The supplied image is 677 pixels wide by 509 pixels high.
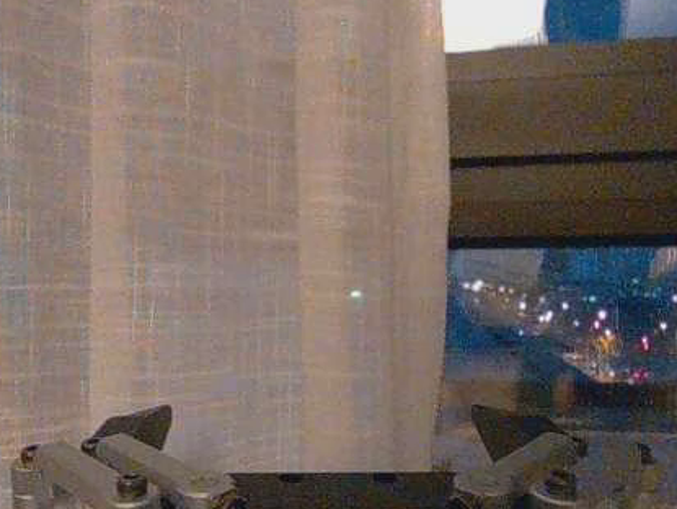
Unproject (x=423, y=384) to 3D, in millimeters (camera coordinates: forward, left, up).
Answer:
(298, -39, -60)

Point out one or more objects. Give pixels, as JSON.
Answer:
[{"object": "pleated curtain", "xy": [92, 194]}]

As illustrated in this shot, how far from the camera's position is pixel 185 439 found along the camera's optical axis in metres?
0.30

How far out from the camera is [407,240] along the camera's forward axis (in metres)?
0.30

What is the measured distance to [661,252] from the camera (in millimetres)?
423

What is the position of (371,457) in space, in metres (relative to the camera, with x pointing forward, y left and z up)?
(0.290, -0.014, -0.092)

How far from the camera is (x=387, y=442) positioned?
0.29m

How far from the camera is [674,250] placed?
421 millimetres

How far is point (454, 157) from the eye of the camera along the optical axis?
419 millimetres

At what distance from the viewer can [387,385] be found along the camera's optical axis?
0.29 meters

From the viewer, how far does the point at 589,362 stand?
0.45 metres
